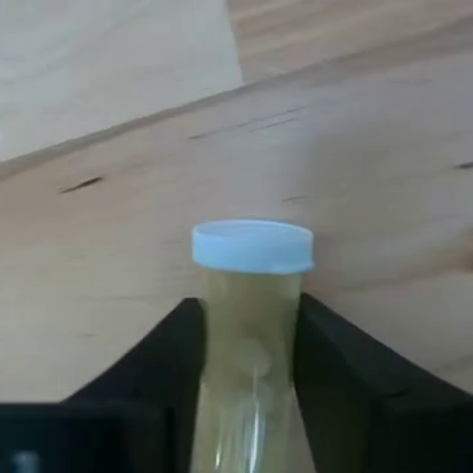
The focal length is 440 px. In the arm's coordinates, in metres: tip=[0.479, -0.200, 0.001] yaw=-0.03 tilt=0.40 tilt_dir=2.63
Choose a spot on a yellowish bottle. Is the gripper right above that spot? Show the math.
Yellowish bottle: at (250, 344)
Going straight down, the gripper lands at: (241, 315)
Error right in the image ≈ 0.004 m
Error up in the image ≈ -0.004 m
Image right, in the arm's axes = (cos(yaw), sin(yaw)) = (cos(-0.03), sin(-0.03)) = (1.000, -0.030)
Image up, in the arm's axes = (-sin(yaw), cos(yaw)) = (0.030, 1.000)
Move = error right × image right + error up × image up = 0.004 × (1.000, -0.030) + (-0.004) × (0.030, 1.000) = (0.004, -0.004) m
Goal = tip + move = (0.479, -0.200) + (0.004, -0.004) = (0.483, -0.204) m
Length of the move = √(0.004² + (-0.004)²) = 0.006 m
Lined up (within 0.02 m)? 0.006 < 0.02, so yes
